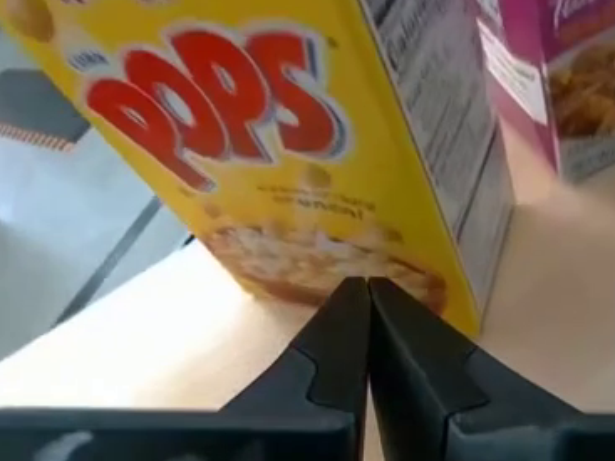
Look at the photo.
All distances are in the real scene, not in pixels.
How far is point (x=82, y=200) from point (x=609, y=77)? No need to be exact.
Straight line: 2.3m.
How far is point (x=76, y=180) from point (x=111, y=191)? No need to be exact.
Straight line: 0.3m.
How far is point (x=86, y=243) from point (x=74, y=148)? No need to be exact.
Straight line: 0.7m.
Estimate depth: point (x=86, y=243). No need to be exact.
Point (x=86, y=243) sits about 2.0m away.
